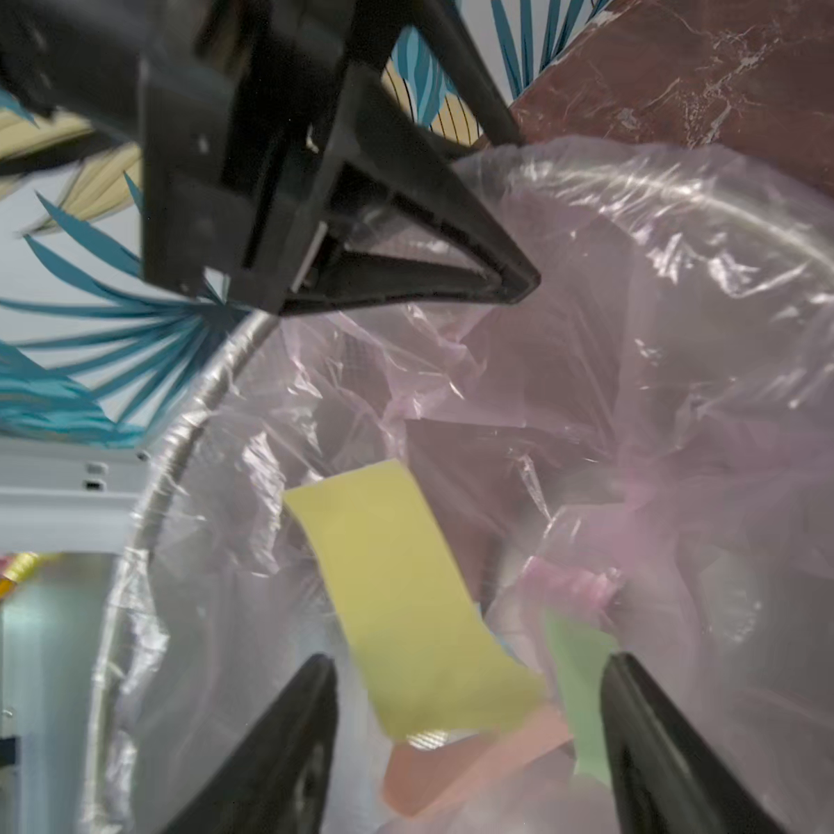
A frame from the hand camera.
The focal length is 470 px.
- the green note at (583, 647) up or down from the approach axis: down
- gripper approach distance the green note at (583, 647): 8.4 cm
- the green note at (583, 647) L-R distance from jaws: 5.1 cm to the right
